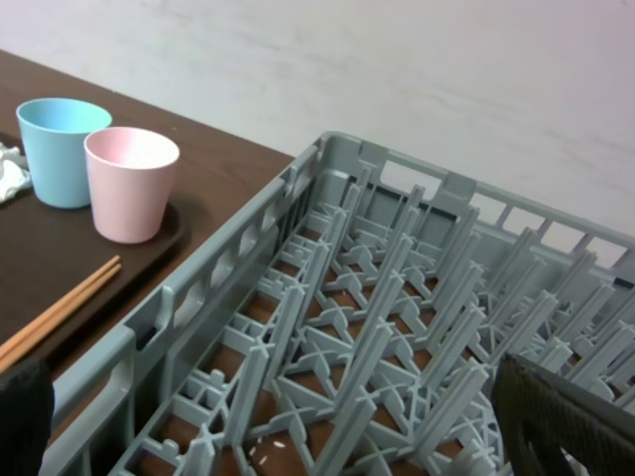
Along the camera's viewing axis, the spot at pixel (140, 384) is 207 mm out.
From where the picture was taken, the spot at pixel (4, 85) is about 571 mm away.
The distance from the camera to the spot at pixel (21, 52) is 680 mm.
The 3D distance between the spot at pixel (307, 422) and the spot at pixel (4, 85) comes to 633 mm.
